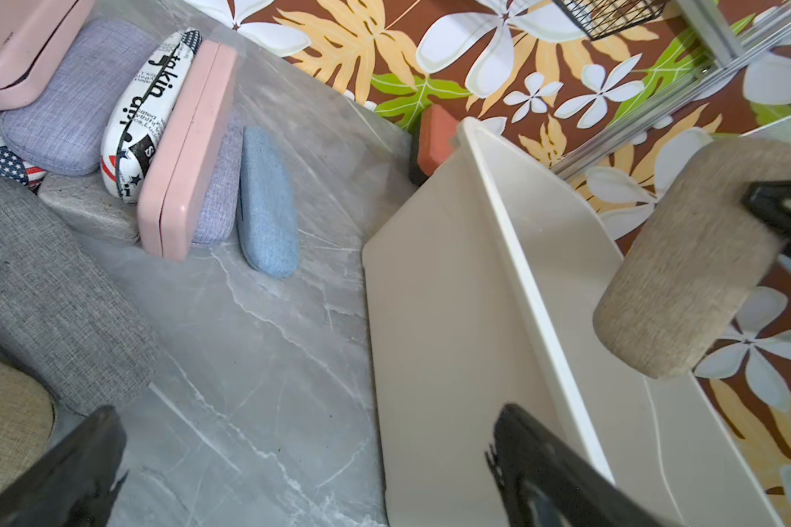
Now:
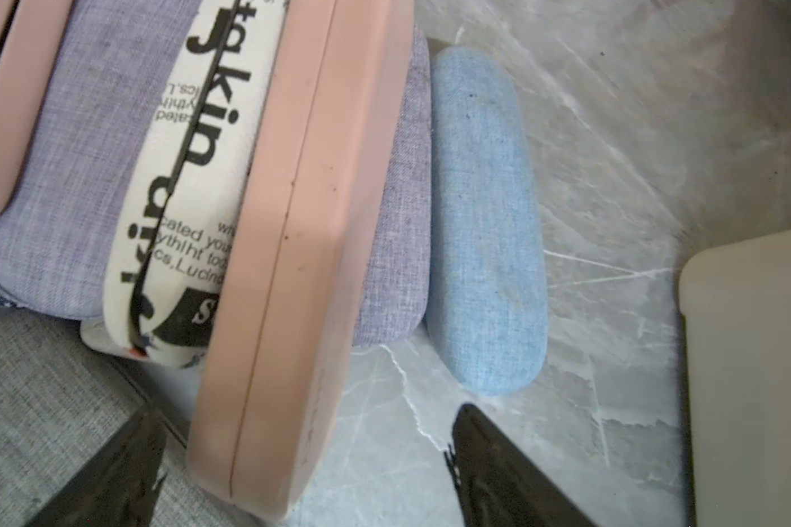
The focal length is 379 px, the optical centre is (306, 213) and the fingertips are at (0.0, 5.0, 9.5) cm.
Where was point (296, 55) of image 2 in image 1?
[196, 75]
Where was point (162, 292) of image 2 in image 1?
[136, 133]
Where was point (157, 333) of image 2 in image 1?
[130, 149]
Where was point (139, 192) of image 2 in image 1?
[128, 99]
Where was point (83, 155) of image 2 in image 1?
[80, 93]
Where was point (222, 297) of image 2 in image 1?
[160, 142]
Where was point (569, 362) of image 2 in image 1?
[313, 281]
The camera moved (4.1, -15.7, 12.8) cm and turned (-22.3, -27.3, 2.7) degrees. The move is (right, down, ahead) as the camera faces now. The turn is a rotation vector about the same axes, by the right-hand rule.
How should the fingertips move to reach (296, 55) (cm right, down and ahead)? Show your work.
Match in image 1: (196, 75)
Lens distortion: small, but non-square pixels can throw off triangulation
Estimated depth: about 10.2 cm
Right of the camera: about -0.3 cm
Down from the camera: about -4.0 cm
Offset = (right, down, depth) - fingertips = (-0.3, -4.0, 10.2) - (0.0, 5.0, 9.5) = (-0.3, -9.0, 0.7) cm
Would closing now pinch that exact spot? no
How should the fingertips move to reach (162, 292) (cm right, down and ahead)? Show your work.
Match in image 1: (136, 133)
Lens distortion: small
Corrected for the turn = (136, 133) rotated by (22.3, 27.3, -2.7) degrees = (310, -24)
Shift in y = -24 - 292 = -316 px
Pixels from centre = -24 - 213 = -237 px
Depth = (focal length * move down - pixels from centre * move ahead) / shift = (379 * (-15.7) - (-237) * 12.8) / (-316) = (-5950.3 - (-3033.6)) / (-316) = -2916.7 / (-316) = 9.2 cm
Right of the camera = (x - centre x) * depth / focal length = (162 - 306) * 9.2 / 379 = -3.5 cm
Down from the camera = (y - centre y) * depth / focal length = (292 - 213) * 9.2 / 379 = 1.9 cm
Offset = (right, down, depth) - fingertips = (-3.5, 1.9, 9.2) - (0.0, 5.0, 9.5) = (-3.5, -3.1, -0.3) cm
Would closing now pinch that exact spot? no
